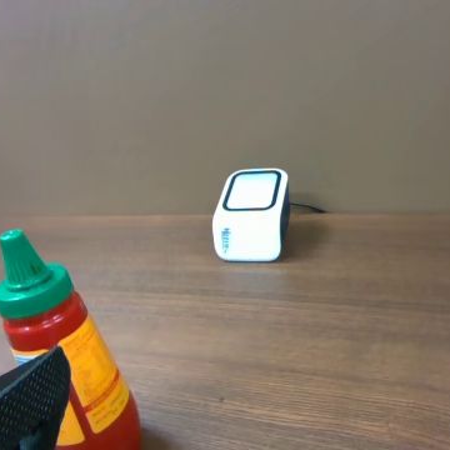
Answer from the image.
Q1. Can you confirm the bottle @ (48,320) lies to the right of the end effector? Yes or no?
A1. No

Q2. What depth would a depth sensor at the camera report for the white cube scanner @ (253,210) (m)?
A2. 0.516 meters

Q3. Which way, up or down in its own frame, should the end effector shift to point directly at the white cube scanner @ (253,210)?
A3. Down

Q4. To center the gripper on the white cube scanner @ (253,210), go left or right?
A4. Left

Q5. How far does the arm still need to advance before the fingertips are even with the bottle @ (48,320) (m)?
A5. 0.105 meters

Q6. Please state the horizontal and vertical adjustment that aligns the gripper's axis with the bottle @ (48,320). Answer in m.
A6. Left 0.119 meters, down 0.068 meters

